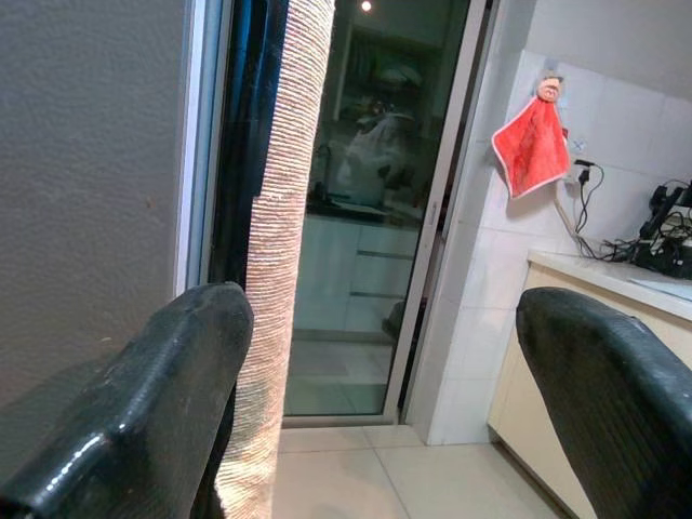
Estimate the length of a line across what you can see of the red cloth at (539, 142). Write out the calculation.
Physical size ≈ 17.4 cm
Edge pixels: (498, 157), (562, 134)
Apparent size = √((562 - 498)² + (157 - 134)²) = 68 px
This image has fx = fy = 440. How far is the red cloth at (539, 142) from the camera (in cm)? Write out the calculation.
Depth = focal length × physical size / apparent size = 440 × 17.4 / 68 = 112.6 cm
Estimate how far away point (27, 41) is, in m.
0.112
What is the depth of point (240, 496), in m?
0.163
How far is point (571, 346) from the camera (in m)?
0.079
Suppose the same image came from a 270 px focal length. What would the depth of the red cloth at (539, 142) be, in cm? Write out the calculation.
Depth = focal length × physical size / apparent size = 270 × 17.4 / 68 = 69.1 cm
